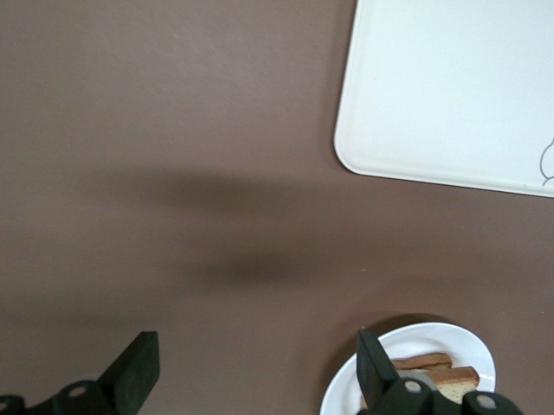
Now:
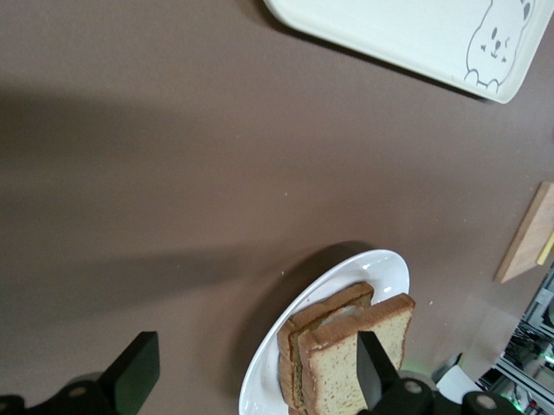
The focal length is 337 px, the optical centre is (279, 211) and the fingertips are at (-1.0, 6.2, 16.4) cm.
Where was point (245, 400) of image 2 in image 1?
[325, 412]
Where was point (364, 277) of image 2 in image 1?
[445, 350]
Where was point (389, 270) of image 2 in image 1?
[468, 347]
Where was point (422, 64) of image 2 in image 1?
[486, 181]
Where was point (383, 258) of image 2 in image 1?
[459, 334]
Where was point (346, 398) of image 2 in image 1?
out of view
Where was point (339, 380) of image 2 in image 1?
out of view
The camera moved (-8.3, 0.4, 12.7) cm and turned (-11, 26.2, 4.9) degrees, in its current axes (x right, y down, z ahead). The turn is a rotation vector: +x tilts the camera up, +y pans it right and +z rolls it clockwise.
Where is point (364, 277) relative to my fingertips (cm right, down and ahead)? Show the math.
Same point in image 1: (445, 350)
Lens distortion: small
With the camera's turn undone = (445, 350) rotated by (11, -26.2, -4.9) degrees = (282, 262)
Disparity in x = 282 - 364 = -82 px
Pixels from centre = 282 - 279 = 3 px
Depth = (focal length × move right - pixels from centre × move ahead) / disparity = (337 × (-8.3) - 3 × 12.7) / (-82) = (-2797.1 - 38.1) / (-82) = -2835.2 / (-82) = 34.6 cm
Right of the camera = (x - centre x) × depth / focal length = (364 - 279) × 34.6 / 337 = 8.7 cm
Down from the camera = (y - centre y) × depth / focal length = (277 - 211) × 34.6 / 337 = 6.8 cm
Offset = (right, down, depth) - fingertips = (8.7, 6.8, 34.6) - (-1.0, 6.2, 16.4) = (9.7, 0.6, 18.2) cm
Between the fingers? no
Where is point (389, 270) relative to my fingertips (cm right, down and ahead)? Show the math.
Same point in image 1: (468, 347)
Lens distortion: small
With the camera's turn undone = (468, 347) rotated by (11, -26.2, -4.9) degrees = (299, 256)
Disparity in x = 299 - 389 = -90 px
Pixels from centre = 299 - 279 = 20 px
Depth = (focal length × move right - pixels from centre × move ahead) / disparity = (337 × (-8.3) - 20 × 12.7) / (-90) = (-2797.1 - 254) / (-90) = -3051.1 / (-90) = 33.9 cm
Right of the camera = (x - centre x) × depth / focal length = (389 - 279) × 33.9 / 337 = 11.1 cm
Down from the camera = (y - centre y) × depth / focal length = (270 - 211) × 33.9 / 337 = 5.9 cm
Offset = (right, down, depth) - fingertips = (11.1, 5.9, 33.9) - (-1.0, 6.2, 16.4) = (12.1, -0.3, 17.5) cm
Between the fingers? no
